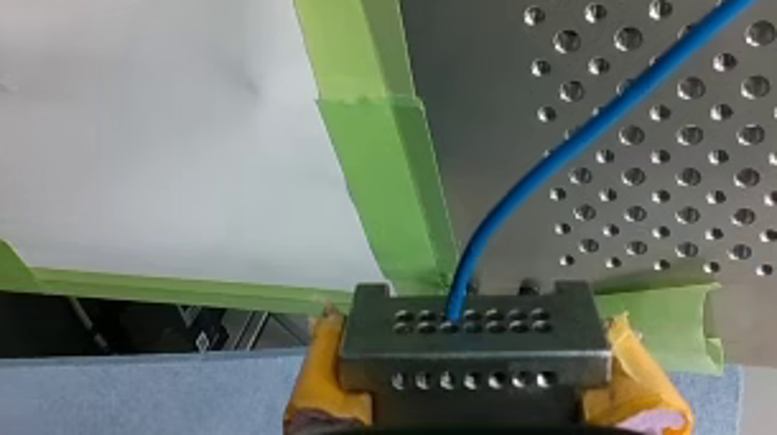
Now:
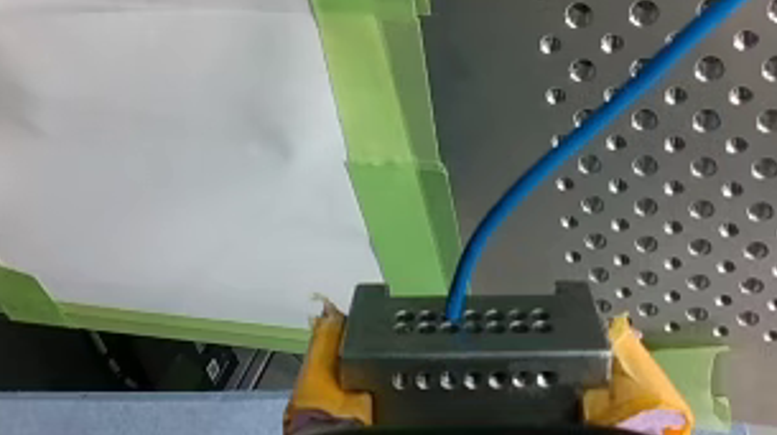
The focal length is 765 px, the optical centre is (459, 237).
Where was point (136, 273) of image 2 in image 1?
[110, 233]
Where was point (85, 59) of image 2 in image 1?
[41, 1]
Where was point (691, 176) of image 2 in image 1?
[678, 99]
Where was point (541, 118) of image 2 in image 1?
[519, 42]
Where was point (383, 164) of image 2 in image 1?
[356, 101]
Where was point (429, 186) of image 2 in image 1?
[405, 125]
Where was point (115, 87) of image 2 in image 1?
[74, 30]
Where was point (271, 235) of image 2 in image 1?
[245, 184]
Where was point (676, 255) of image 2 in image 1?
[664, 187]
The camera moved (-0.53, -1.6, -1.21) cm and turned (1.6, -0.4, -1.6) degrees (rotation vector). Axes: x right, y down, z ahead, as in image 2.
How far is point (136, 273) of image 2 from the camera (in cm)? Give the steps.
Match in image 1: (110, 233)
Lens distortion: small
Corrected for the turn = (110, 233) rotated by (-1.6, 0.4, 1.6) degrees = (116, 245)
Parallax in y = 245 - 273 = -28 px
Pixels from centre = 245 - 237 = 8 px
Depth = (focal length × move down - pixels from centre × move ahead) / parallax = (765 × (-1.6) - 8 × (-1.21)) / (-28) = (-1224 - (-9.68)) / (-28) = -1214.32 / (-28) = 43.4 cm
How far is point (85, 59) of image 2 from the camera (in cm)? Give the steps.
Match in image 1: (41, 1)
Lens distortion: small
Corrected for the turn = (41, 1) rotated by (-1.6, 0.4, 1.6) degrees = (58, 14)
Parallax in y = 14 - 59 = -45 px
Pixels from centre = 14 - 237 = -223 px
Depth = (focal length × move down - pixels from centre × move ahead) / parallax = (765 × (-1.6) - (-223) × (-1.21)) / (-45) = (-1224 - 269.83) / (-45) = -1493.83 / (-45) = 33.2 cm
